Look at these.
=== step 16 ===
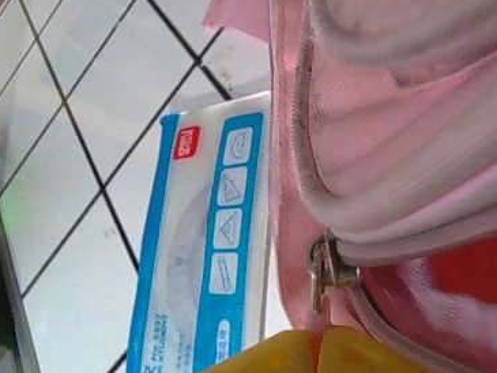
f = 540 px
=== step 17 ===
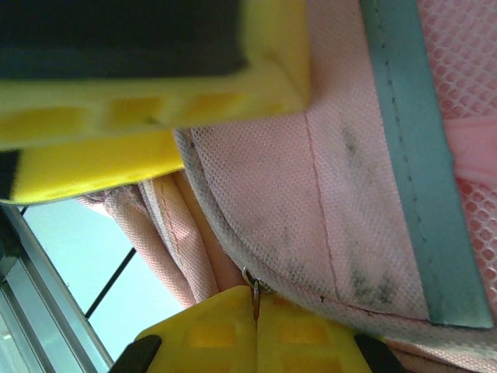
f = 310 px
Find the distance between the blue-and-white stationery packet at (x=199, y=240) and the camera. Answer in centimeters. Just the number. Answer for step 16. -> 26.5
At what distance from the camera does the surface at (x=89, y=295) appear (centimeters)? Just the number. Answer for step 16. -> 32.3
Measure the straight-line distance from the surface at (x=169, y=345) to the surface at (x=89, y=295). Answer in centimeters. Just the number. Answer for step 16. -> 8.3
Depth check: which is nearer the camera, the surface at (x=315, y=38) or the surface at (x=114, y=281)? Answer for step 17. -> surface at (x=315, y=38)
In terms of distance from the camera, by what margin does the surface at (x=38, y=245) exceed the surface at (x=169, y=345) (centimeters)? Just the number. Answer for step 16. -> 11.4
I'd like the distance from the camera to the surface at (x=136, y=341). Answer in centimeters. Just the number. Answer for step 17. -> 6.3
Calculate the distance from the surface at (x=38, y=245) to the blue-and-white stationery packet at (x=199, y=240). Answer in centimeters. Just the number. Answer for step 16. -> 16.1
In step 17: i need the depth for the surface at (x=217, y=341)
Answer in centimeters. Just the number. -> 6.8
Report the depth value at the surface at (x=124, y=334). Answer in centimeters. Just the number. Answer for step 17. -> 17.8
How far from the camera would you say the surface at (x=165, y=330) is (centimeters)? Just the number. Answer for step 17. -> 6.6
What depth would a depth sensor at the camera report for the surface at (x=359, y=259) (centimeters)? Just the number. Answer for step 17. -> 7.7
